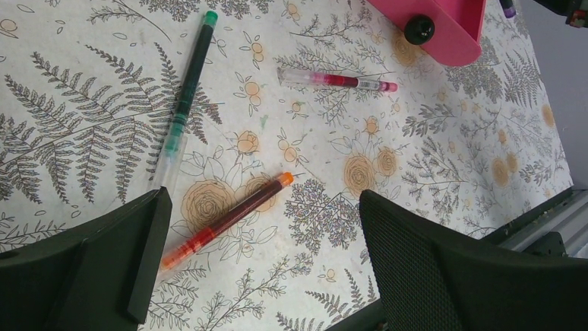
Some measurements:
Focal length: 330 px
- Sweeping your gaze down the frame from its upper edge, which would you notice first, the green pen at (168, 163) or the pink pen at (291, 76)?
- The pink pen.
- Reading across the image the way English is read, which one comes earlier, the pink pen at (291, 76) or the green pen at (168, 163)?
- The green pen.
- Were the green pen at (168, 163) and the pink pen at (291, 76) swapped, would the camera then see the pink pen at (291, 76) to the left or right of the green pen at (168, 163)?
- Left.
